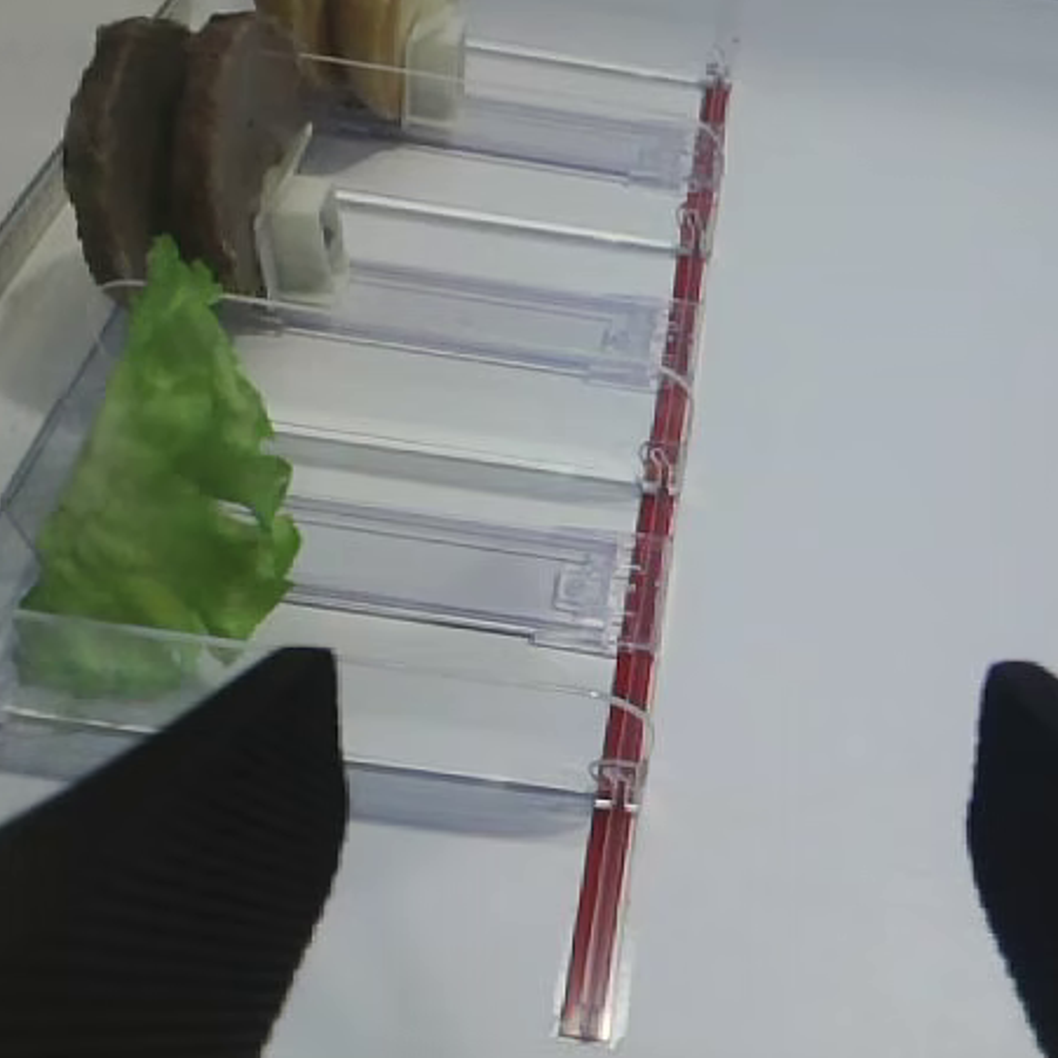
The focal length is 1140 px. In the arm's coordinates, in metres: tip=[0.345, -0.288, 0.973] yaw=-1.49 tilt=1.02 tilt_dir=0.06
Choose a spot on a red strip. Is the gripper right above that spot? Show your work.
Red strip: pixel (634, 726)
Going straight down, the gripper lands at: (634, 1054)
Offset right in the image ≈ -0.002 m
Offset up in the image ≈ 0.081 m
Image right, in the arm's axes = (cos(yaw), sin(yaw)) = (cos(-1.49), sin(-1.49)) = (0.081, -0.997)
Image up, in the arm's axes = (-sin(yaw), cos(yaw)) = (0.997, 0.081)
Move = offset right × image right + offset up × image up = -0.002 × (0.081, -0.997) + 0.081 × (0.997, 0.081) = (0.081, 0.009) m
Goal = tip + move = (0.345, -0.288) + (0.081, 0.009) = (0.426, -0.279) m
Length of the move = √(0.081² + 0.009²) = 0.081 m
Lined up (within 0.02 m)? 0.081 ≥ 0.02, so no
